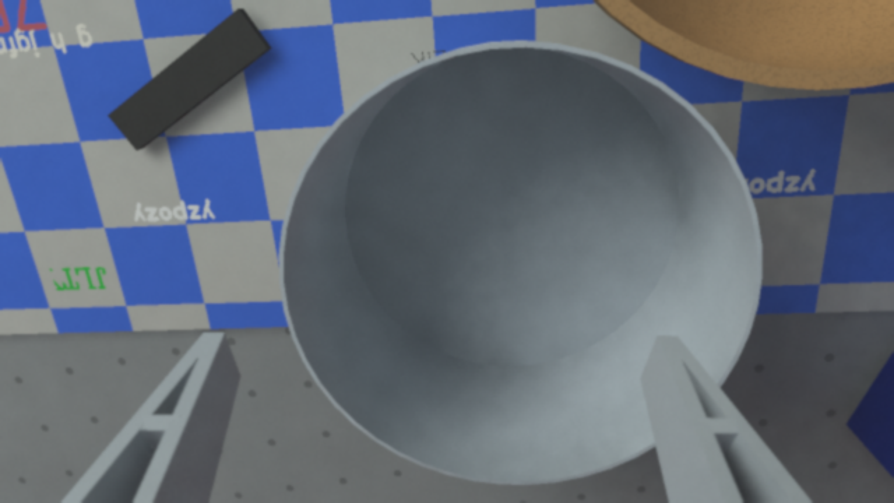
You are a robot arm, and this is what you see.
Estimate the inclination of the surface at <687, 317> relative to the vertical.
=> about 1 deg
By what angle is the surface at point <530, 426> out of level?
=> about 89 deg
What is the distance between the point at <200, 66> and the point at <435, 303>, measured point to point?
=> about 12.8 centimetres
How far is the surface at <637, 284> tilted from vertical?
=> about 90 deg
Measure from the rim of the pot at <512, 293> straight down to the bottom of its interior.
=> about 6.8 centimetres
